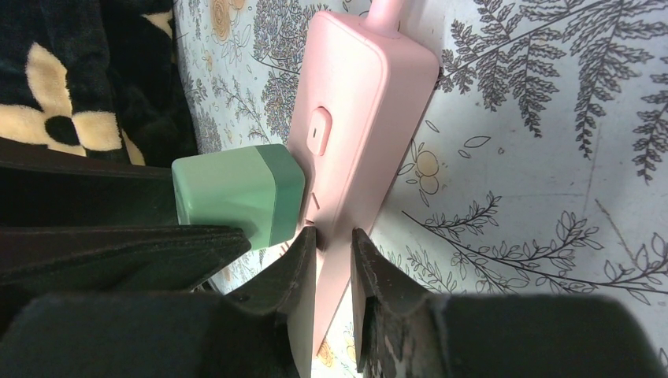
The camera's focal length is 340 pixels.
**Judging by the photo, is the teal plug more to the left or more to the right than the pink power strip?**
left

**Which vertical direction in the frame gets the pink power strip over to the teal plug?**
down

